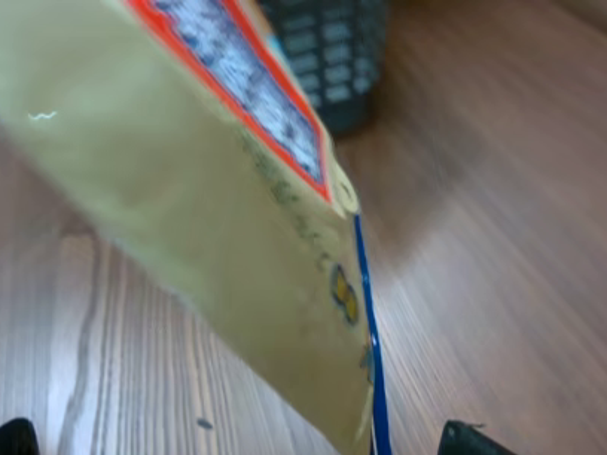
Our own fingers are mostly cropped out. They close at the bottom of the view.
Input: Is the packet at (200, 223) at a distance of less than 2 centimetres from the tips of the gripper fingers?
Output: no
